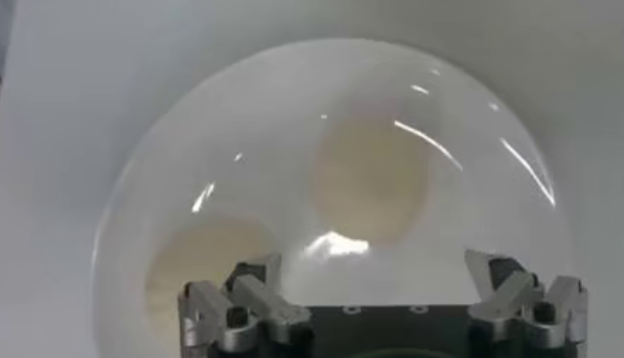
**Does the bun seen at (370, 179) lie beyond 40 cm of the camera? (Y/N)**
N.

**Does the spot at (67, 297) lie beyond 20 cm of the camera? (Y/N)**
Y.

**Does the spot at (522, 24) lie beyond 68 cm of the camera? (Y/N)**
N.

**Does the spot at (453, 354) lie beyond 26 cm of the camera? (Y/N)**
N.

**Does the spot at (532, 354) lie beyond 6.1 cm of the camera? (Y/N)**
Y.

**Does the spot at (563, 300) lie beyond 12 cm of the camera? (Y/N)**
Y.

